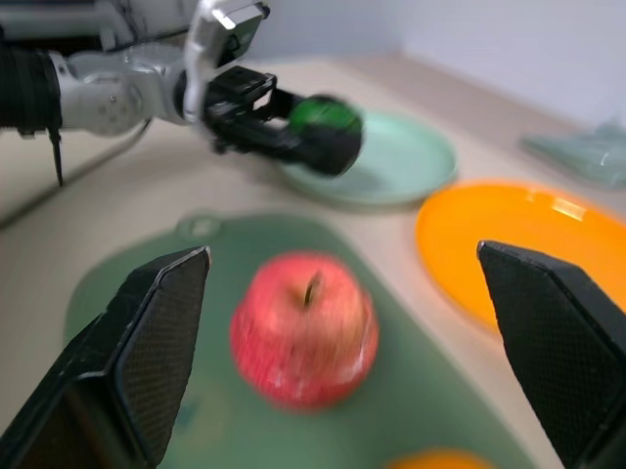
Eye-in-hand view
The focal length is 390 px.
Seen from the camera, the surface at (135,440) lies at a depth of 0.063 m.
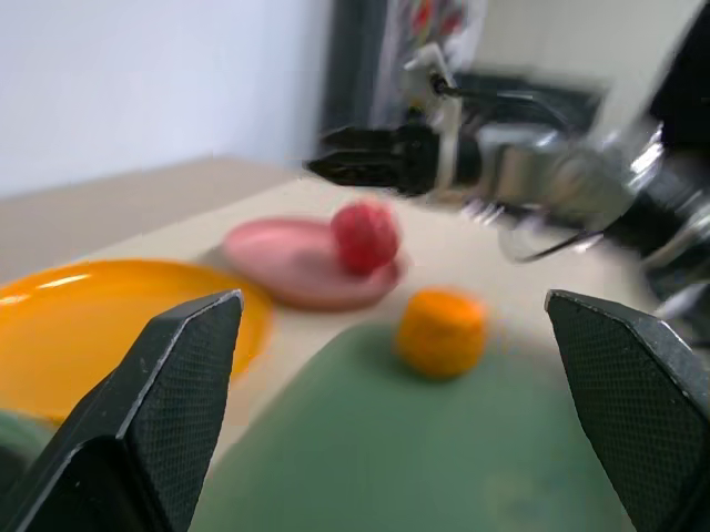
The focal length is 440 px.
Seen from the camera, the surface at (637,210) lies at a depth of 0.319 m.
